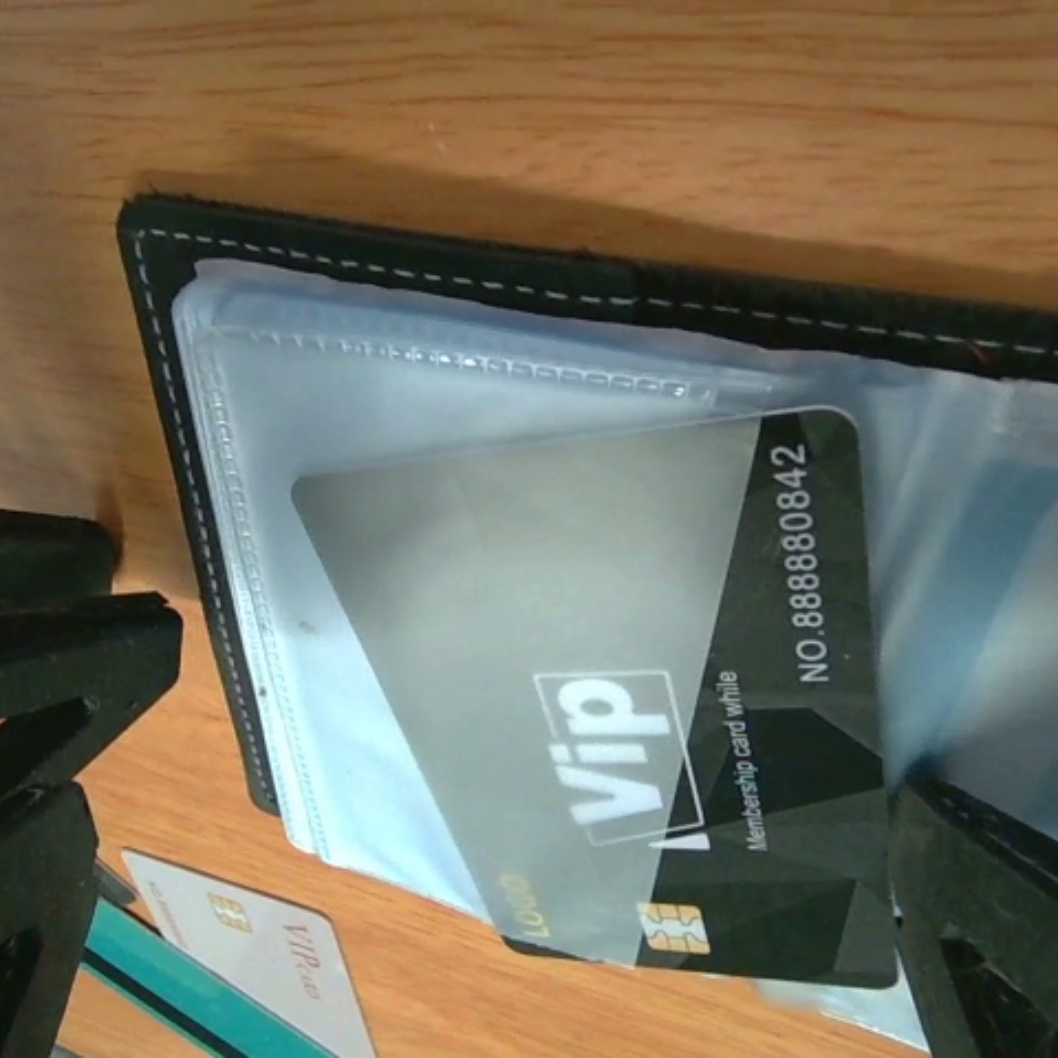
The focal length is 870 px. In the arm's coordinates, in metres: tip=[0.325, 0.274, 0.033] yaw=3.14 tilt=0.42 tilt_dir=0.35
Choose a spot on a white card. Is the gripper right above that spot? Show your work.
White card: pixel (276, 948)
Where the gripper would land: (524, 757)
Offset right in the picture ≈ -0.060 m
Offset up in the picture ≈ -0.101 m
Picture right, in the arm's axes = (cos(yaw), sin(yaw)) = (cos(3.14), sin(3.14)) = (-1.000, 0.002)
Picture up, in the arm's axes = (-sin(yaw), cos(yaw)) = (-0.002, -1.000)
Move = offset right · picture right + offset up · picture up = -0.060 · (-1.000, 0.002) + (-0.101) · (-0.002, -1.000) = (0.060, 0.101) m
Target = tip + move = (0.325, 0.274) + (0.060, 0.101) = (0.385, 0.375) m
Distance to move = √(0.060² + 0.101²) = 0.117 m
Lined up (within 0.02 m)? 0.117 ≥ 0.02, so no
